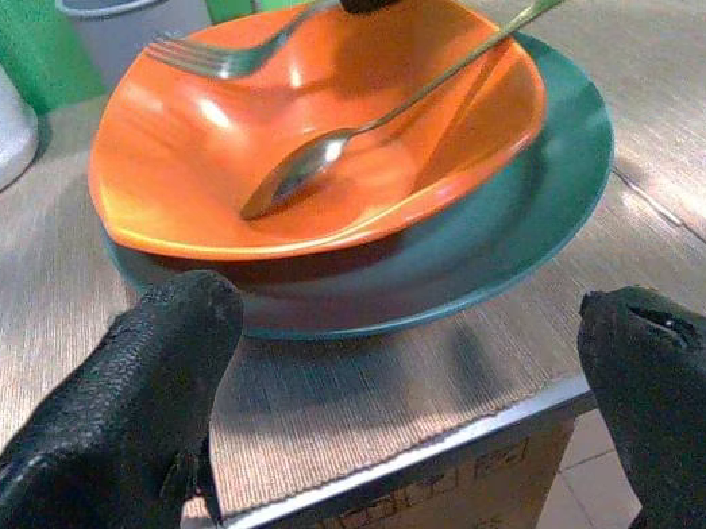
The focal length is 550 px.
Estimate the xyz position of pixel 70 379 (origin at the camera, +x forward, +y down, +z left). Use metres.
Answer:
(0.066, 0.014, 0.033)

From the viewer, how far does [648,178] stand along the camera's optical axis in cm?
24.7

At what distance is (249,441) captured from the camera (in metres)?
0.192

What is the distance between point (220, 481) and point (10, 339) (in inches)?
5.10

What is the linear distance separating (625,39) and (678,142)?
0.112 m

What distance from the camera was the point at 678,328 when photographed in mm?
76

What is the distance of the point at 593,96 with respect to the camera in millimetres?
236

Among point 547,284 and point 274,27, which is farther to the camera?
point 274,27

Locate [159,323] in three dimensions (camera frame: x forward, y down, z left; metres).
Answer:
(0.075, 0.008, 0.026)

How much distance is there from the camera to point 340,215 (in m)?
0.248

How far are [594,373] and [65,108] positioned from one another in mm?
413

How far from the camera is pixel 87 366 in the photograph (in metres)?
0.067

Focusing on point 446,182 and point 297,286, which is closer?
point 446,182

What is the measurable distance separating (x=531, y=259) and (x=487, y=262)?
0.061 ft

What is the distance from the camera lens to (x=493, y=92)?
219 mm

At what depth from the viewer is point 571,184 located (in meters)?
0.218

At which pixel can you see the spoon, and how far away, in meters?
(371, 123), 0.253 meters

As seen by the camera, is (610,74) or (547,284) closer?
(547,284)
